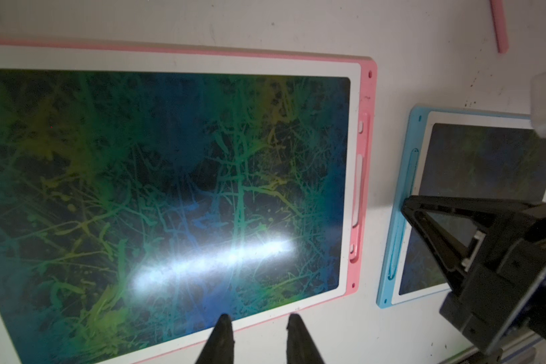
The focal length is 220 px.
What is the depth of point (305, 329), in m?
0.08
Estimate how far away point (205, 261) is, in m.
0.16
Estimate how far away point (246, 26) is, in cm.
13.5
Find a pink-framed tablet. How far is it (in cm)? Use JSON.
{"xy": [154, 195], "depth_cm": 14.0}
